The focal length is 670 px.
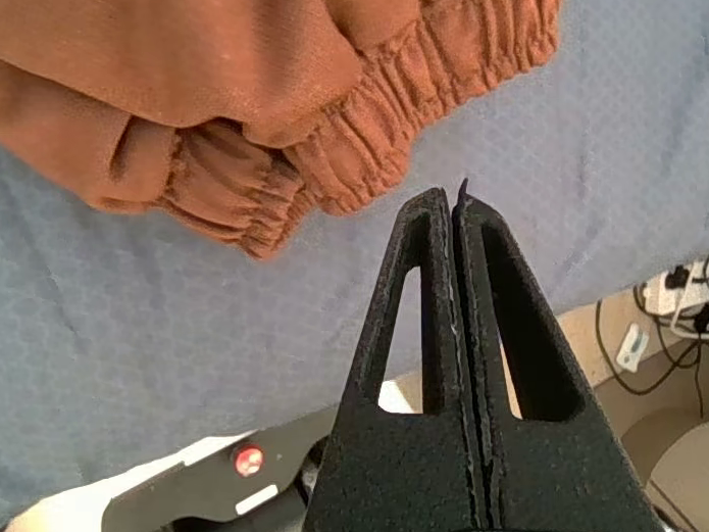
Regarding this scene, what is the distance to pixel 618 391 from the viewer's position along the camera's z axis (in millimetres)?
1200

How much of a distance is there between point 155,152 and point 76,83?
27mm

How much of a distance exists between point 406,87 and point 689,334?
125.9cm

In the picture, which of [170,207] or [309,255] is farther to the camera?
[309,255]

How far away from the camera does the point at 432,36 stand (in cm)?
19.0

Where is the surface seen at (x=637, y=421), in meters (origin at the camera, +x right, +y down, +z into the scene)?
(0.540, 0.296, 1.255)

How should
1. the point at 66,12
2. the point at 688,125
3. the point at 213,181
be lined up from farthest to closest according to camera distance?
the point at 688,125, the point at 213,181, the point at 66,12

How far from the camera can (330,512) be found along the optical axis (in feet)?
0.249

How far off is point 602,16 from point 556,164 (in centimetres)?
6.6

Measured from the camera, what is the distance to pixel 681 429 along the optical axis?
122.2 cm

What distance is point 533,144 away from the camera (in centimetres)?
27.3

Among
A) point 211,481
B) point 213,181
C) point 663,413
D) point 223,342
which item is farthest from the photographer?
point 663,413

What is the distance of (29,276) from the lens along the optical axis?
0.199 meters

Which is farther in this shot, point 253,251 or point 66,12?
point 253,251

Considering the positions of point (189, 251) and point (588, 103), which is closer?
point (189, 251)

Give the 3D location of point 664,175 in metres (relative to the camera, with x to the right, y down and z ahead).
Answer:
(0.159, -0.046, 0.330)

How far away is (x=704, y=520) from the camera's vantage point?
1.060 m

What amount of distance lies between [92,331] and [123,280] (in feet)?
0.062

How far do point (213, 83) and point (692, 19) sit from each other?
260 millimetres

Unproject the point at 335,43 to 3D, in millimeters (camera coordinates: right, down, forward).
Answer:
(-5, -55, 163)

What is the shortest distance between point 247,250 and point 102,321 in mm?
53

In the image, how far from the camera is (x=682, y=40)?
307 millimetres

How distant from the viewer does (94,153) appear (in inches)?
6.70
